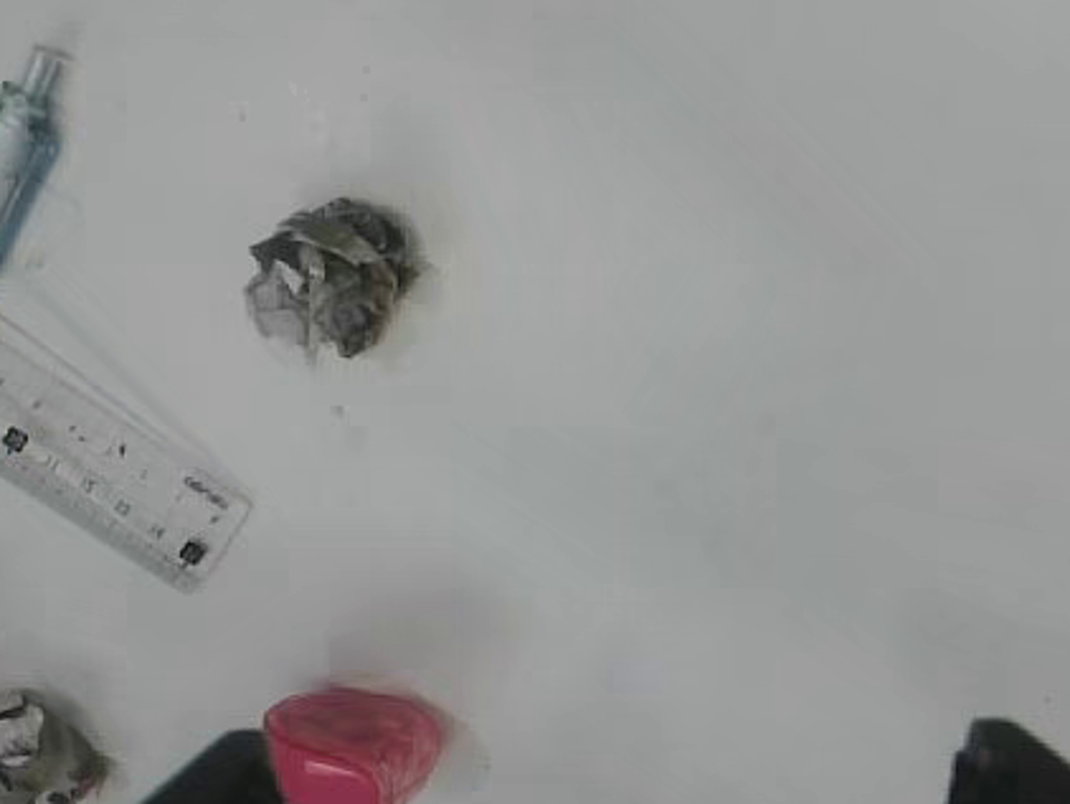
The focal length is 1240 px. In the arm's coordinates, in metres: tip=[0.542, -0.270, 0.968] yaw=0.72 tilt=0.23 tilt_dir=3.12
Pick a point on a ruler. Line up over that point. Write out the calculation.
Ruler: pixel (1, 402)
Where the gripper would land: (723, 409)
Gap right in the image ≈ -0.176 m
Gap up in the image ≈ -0.002 m
Image right, in the arm's axes = (cos(yaw), sin(yaw)) = (cos(0.72), sin(0.72)) = (0.752, 0.659)
Image up, in the arm's axes = (-sin(yaw), cos(yaw)) = (-0.659, 0.752)
Move = gap right × image right + gap up × image up = -0.176 × (0.752, 0.659) + (-0.002) × (-0.659, 0.752) = (-0.131, -0.117) m
Target = tip + move = (0.542, -0.270) + (-0.131, -0.117) = (0.411, -0.387) m
Length of the move = √((-0.131)² + (-0.117)²) = 0.176 m
Already lined up (within 0.02 m)? 0.176 ≥ 0.02, so no
